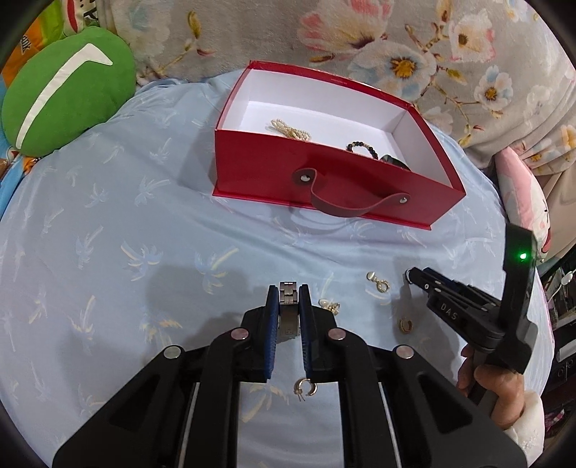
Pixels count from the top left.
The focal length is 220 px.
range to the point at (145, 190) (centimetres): 23.1
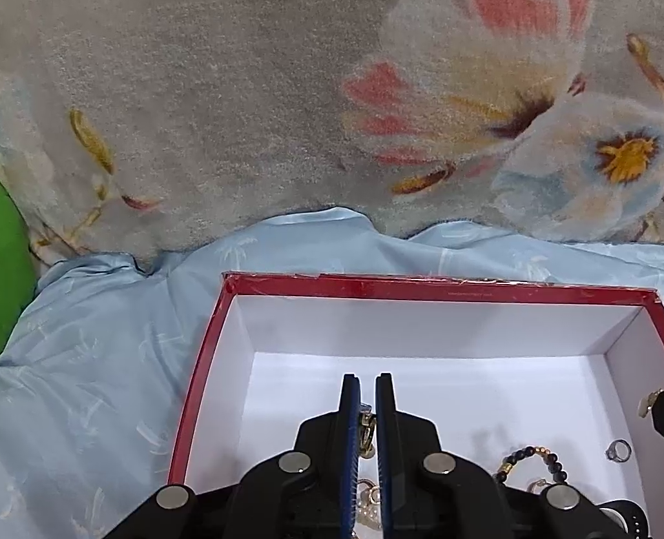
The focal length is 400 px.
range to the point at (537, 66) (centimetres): 23.1
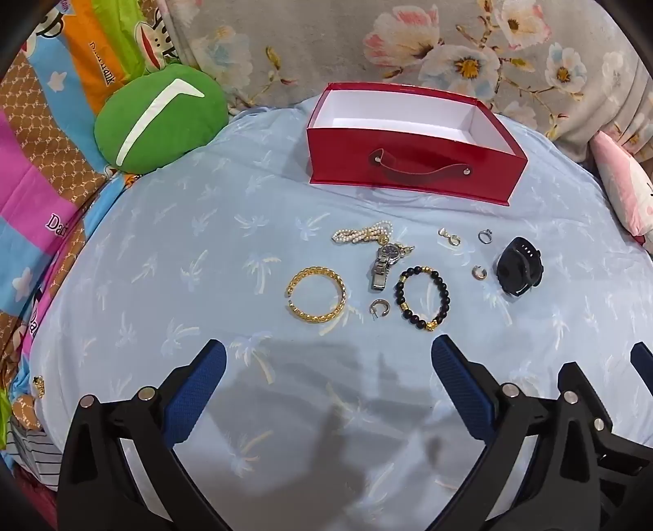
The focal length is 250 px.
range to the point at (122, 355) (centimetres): 20.4
